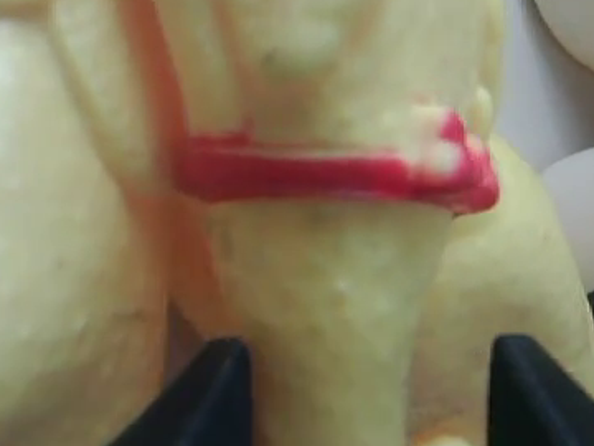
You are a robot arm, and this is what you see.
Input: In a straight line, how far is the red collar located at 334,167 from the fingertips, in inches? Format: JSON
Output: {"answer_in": 1.5}
